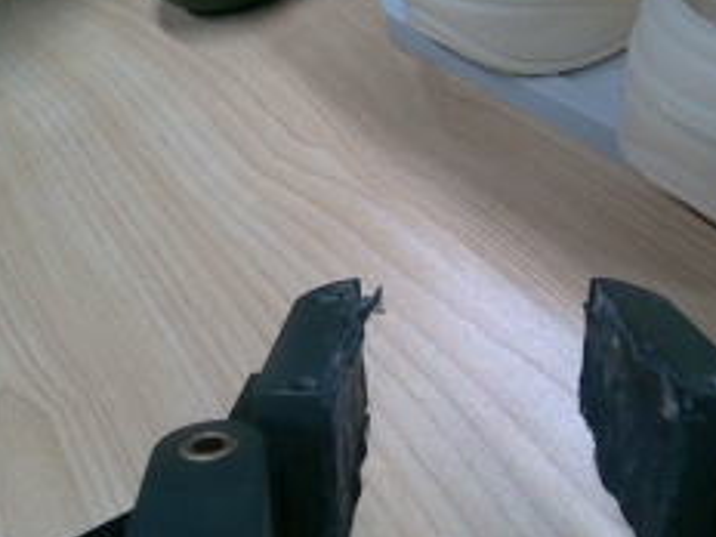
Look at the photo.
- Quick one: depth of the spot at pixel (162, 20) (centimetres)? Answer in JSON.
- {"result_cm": 33.1}
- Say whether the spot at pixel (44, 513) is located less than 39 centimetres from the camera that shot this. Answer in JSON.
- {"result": true}
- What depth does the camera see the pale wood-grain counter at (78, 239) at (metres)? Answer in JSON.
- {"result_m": 0.253}
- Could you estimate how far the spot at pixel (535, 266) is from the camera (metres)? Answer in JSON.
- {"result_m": 0.185}
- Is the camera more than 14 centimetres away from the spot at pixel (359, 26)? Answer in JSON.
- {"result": true}
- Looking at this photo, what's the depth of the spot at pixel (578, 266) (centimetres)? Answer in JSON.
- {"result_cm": 18.1}
